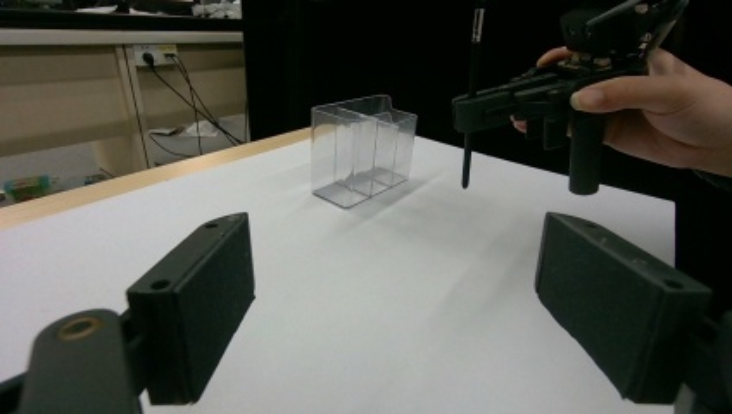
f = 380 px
Is the distance from the camera to pixel [620, 80] smaller than the distance from the camera to pixel [297, 157]? Return a boolean.
Answer:
True
Is pixel [625, 387] further back in the scene than pixel [649, 207]? Return a boolean.
Answer:
False
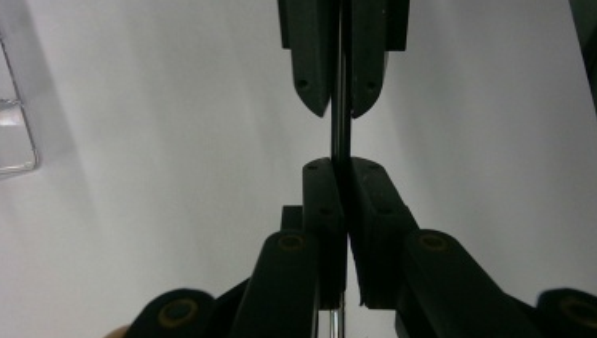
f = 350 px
Is the distance from the camera to pixel [98, 284] smaller than the distance from the camera to pixel [180, 66]? Return a boolean.
Answer:
False
Is pixel [389, 210] further back in the scene than pixel [208, 77]? Return a boolean.
Answer:
False
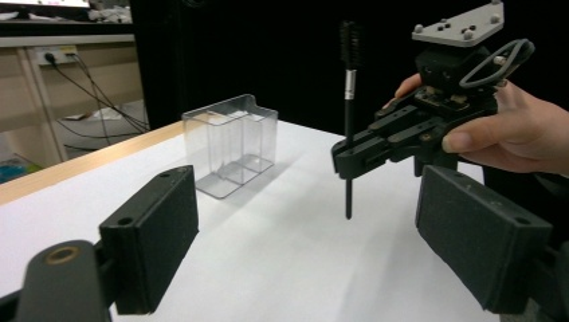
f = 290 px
Is the distance from the camera to pixel [32, 209] smaller than the distance from the camera to pixel [83, 175]? Return a boolean.
Answer:
True
Is pixel [305, 185] further back in the scene than pixel [405, 137]? Return a boolean.
Answer:
True
